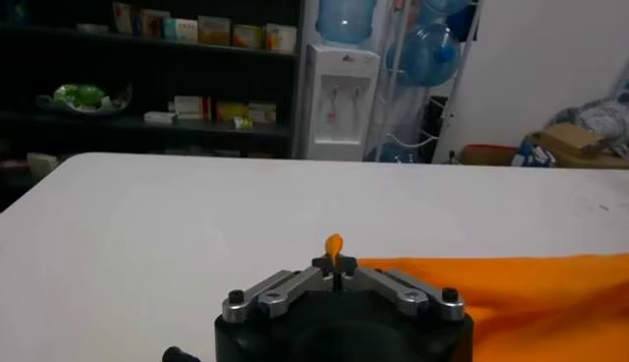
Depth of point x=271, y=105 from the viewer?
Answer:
about 1743 millimeters
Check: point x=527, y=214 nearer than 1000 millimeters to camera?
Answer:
yes
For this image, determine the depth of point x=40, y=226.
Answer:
about 349 millimeters
